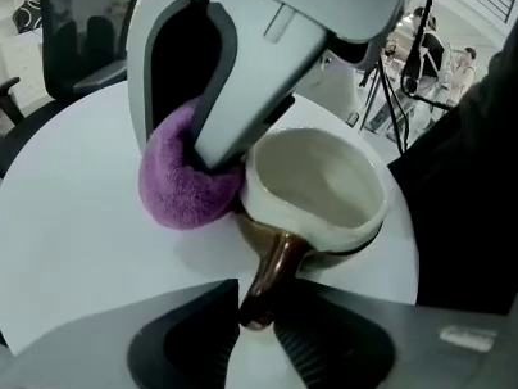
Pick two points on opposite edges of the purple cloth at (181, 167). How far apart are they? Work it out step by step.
Physical size ~ 6.9 cm
Edge pixels: (155, 129), (216, 219)
Apparent size = sqrt((216 - 155)**2 + (219 - 129)**2) = 109 px
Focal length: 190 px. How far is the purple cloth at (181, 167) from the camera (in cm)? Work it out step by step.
Depth = focal length * physical size / apparent size = 190 * 6.9 / 109 = 12.0 cm
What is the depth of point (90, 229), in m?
0.13
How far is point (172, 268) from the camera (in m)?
0.13
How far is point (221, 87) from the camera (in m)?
0.10
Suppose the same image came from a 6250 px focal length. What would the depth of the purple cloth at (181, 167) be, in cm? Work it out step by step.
Depth = focal length * physical size / apparent size = 6250 * 6.9 / 109 = 395.6 cm
